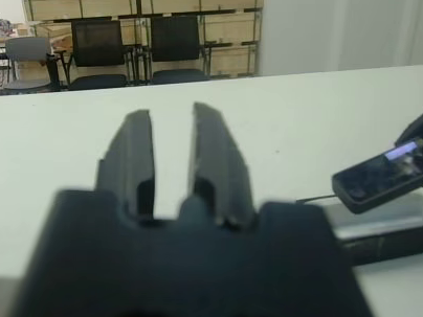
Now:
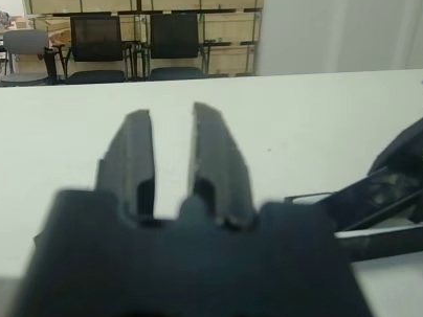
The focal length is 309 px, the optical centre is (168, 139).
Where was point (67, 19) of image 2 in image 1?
[68, 25]
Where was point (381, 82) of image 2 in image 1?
[386, 78]
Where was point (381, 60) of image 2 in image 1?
[384, 55]
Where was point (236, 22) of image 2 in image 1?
[236, 22]
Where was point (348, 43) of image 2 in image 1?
[349, 40]
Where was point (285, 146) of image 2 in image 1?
[292, 147]
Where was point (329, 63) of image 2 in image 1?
[331, 60]
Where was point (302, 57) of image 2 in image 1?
[303, 55]
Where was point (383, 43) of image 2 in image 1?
[385, 38]
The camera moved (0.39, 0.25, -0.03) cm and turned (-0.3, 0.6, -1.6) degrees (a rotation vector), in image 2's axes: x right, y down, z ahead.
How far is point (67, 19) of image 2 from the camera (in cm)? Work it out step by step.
In image 1: (68, 25)
Lens distortion: small
Corrected for the turn = (68, 25) rotated by (0.3, -0.6, 1.6) degrees = (67, 20)
Disparity in y = 20 - 19 = 1 px, too small to triangulate
Estimated depth ≈ 274.7 cm
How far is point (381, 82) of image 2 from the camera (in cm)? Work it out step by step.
In image 1: (386, 78)
Lens distortion: small
Corrected for the turn = (386, 78) rotated by (0.3, -0.6, 1.6) degrees = (383, 83)
Disparity in x = 383 - 381 = 2 px, too small to triangulate
Estimated depth ≈ 63.3 cm
